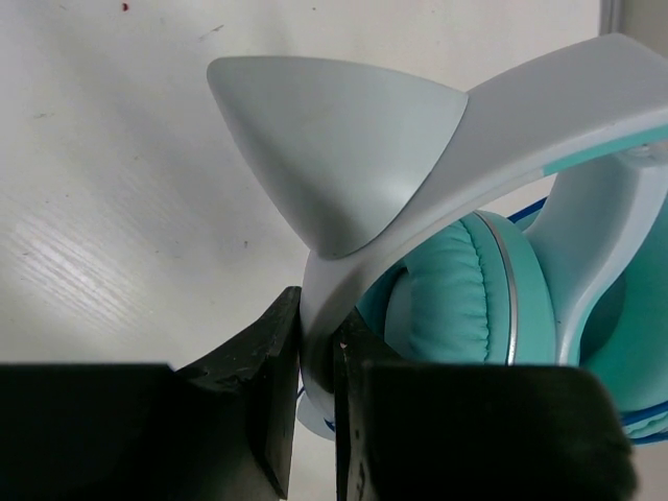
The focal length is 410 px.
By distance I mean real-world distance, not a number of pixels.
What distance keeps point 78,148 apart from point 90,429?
249 mm

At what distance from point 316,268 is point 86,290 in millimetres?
243

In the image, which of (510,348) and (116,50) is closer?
(510,348)

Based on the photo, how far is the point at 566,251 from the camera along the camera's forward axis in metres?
0.098

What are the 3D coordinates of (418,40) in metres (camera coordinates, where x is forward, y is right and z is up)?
(0.300, 0.062, 0.158)

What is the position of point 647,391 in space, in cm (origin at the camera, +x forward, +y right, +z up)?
(10.7, 8.3, -3.6)

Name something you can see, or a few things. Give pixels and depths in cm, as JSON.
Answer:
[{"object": "headphones", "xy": [459, 297], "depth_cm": 9.5}, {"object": "headband", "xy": [543, 115], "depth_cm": 7.4}]

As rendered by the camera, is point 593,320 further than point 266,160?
Yes

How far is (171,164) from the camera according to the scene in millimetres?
262

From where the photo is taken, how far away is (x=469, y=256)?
0.099 m

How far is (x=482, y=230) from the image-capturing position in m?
0.104

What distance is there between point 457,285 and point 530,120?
1.53 inches

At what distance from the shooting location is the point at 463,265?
3.84 inches

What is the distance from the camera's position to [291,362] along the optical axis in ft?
0.365

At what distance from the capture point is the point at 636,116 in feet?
0.220

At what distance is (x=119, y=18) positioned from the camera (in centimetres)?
21.0

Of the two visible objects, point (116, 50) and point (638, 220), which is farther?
point (116, 50)

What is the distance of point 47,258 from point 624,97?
297 millimetres
